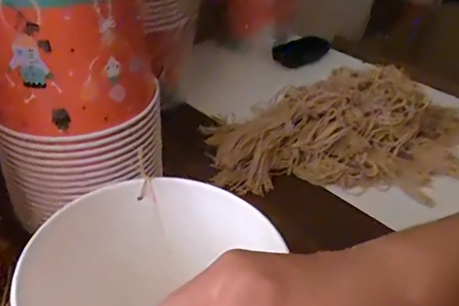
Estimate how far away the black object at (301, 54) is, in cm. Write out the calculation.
Endpoints: (274, 60), (330, 43)
Real size ≈ 10.2 cm
Size in the image = √((330 − 274)² + (60 − 43)²) = 59 px
Focal length ≈ 450 px
Depth = focal length × real size / size in the image = 450 × 10.2 / 59 = 77.8 cm
